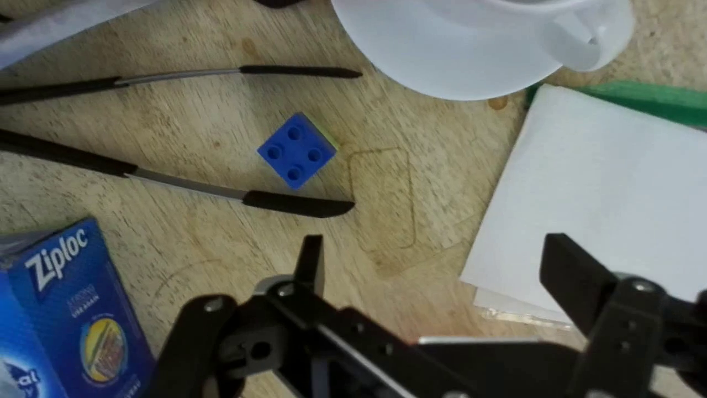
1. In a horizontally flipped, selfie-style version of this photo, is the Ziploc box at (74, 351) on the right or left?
right
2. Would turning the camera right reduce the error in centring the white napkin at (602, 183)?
yes
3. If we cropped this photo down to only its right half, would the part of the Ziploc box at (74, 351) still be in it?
no
